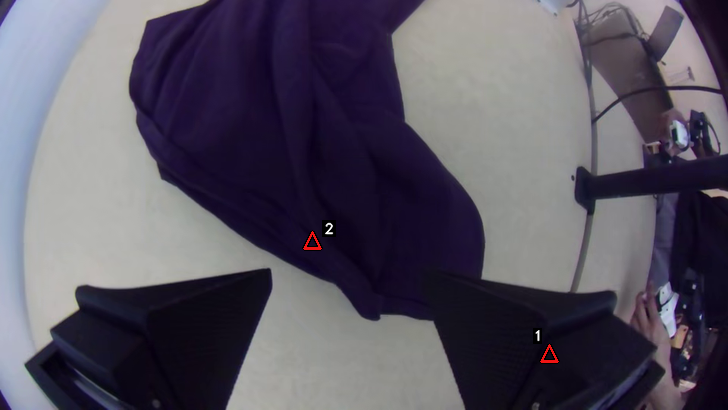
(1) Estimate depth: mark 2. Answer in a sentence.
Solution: The depth is 18.1 cm.
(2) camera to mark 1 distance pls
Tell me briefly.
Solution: About 3.7 cm from the camera.
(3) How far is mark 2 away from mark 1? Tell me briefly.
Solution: Approximately 15.9 cm.
